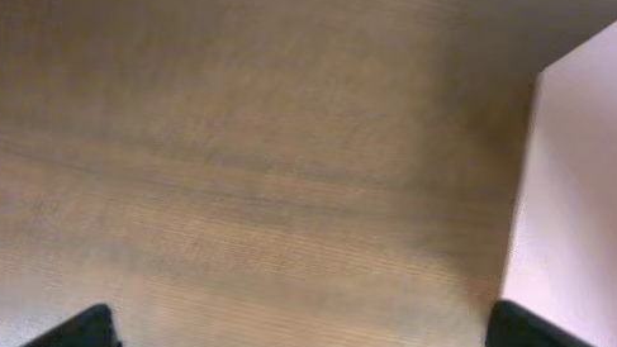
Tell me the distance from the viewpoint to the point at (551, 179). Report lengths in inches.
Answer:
9.8 inches.
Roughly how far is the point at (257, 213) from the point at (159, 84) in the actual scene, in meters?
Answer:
0.113 meters.
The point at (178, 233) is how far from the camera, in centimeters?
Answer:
26.7 centimeters.
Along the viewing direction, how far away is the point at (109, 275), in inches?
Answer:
10.3 inches.
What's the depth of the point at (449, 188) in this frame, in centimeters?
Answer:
27.3 centimeters.
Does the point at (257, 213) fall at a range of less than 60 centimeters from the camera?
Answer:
Yes.
